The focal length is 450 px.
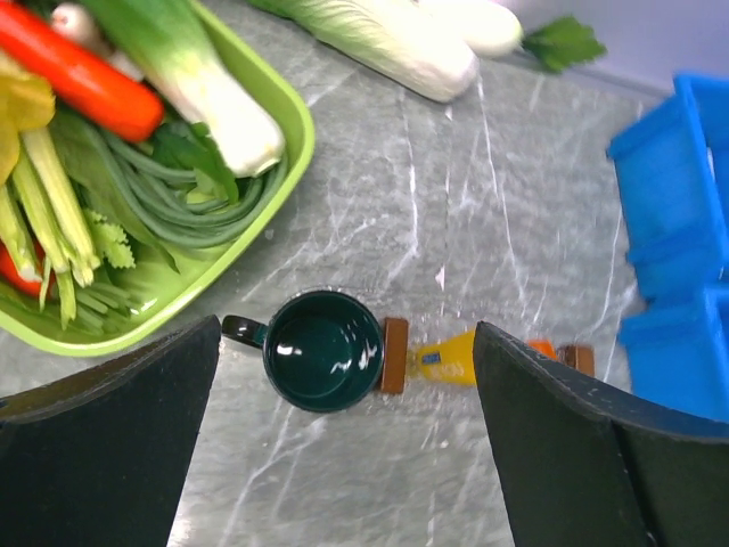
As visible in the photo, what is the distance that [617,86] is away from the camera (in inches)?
23.53

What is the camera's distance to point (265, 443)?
1.251ft

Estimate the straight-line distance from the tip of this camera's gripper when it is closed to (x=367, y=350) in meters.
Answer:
0.215

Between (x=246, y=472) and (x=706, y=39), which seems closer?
(x=246, y=472)

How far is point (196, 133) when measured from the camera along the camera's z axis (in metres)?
0.368

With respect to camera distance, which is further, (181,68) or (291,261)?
(291,261)

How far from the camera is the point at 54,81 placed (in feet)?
1.065

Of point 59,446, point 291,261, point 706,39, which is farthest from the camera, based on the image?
point 706,39

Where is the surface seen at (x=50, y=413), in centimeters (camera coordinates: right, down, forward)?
(-5.1, 2.2, 7.2)

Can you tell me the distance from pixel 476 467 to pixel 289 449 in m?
0.177

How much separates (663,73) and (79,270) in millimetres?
717

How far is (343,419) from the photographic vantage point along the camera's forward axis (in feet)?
1.318

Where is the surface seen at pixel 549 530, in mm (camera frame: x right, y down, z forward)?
(37, 51, 89)

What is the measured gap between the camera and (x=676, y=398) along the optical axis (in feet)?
1.404

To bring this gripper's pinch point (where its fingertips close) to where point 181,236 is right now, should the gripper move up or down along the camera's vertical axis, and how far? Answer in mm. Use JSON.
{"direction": "up", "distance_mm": 51}

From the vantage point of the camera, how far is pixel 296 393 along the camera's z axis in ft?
1.248

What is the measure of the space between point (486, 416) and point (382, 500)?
0.306 metres

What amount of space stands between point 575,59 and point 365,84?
0.863 feet

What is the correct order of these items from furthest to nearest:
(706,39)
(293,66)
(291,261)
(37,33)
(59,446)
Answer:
(706,39)
(293,66)
(291,261)
(37,33)
(59,446)

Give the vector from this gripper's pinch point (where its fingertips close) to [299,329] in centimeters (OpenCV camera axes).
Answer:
(-5.1, 3.0, 24.6)

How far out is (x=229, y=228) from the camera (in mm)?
382

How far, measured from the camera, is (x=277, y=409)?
390 mm

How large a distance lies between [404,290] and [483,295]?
0.087 metres

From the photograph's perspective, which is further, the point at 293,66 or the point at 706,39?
the point at 706,39

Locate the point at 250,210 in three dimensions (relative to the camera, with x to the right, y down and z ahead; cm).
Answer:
(-9.9, -5.8, 39.3)

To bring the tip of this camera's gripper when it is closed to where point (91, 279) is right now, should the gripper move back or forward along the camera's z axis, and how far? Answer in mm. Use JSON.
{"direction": "forward", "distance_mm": 164}

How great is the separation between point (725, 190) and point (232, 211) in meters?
0.590
